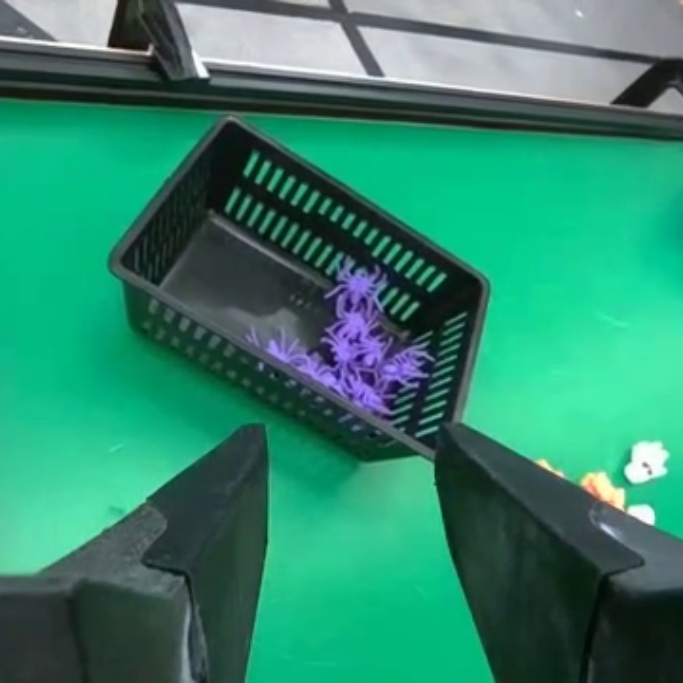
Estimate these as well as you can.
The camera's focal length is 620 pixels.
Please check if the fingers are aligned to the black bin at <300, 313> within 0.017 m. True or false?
False.
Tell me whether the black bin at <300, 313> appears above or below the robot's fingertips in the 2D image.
Above.
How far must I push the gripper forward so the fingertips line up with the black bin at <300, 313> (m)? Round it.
0.20 m.
